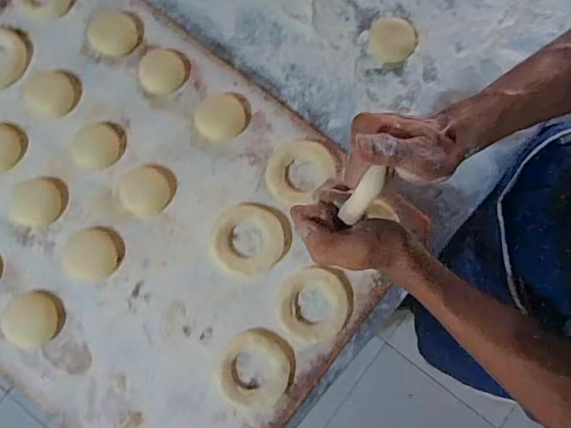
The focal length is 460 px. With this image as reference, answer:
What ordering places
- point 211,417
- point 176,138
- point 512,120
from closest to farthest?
point 512,120
point 211,417
point 176,138

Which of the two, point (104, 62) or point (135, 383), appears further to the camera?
point (104, 62)

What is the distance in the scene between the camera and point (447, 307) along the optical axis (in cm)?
38.8

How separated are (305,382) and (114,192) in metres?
0.292

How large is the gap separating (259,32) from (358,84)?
135mm

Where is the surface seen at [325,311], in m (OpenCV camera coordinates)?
(0.043, 0.102, 0.483)

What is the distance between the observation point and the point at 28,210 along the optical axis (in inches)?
20.10

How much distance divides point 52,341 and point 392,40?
1.659ft

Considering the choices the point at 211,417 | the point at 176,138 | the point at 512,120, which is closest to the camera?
the point at 512,120

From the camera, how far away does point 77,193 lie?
1.712 feet

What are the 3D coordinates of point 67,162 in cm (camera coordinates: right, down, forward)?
(-24.7, -5.9, 52.8)

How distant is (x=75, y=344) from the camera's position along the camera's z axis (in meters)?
0.491

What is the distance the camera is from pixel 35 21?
0.553 metres

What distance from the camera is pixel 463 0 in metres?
0.554

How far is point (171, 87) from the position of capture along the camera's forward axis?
0.538 metres

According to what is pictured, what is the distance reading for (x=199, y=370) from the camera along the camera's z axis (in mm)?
479

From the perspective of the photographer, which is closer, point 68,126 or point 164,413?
point 164,413

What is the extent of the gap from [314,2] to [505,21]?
230 mm

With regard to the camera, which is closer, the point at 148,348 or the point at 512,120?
the point at 512,120

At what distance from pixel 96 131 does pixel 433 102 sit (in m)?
0.391

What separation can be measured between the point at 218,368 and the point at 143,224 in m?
0.176

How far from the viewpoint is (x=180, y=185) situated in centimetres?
51.7

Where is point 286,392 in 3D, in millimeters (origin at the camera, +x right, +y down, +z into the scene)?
(1, 185, 478)
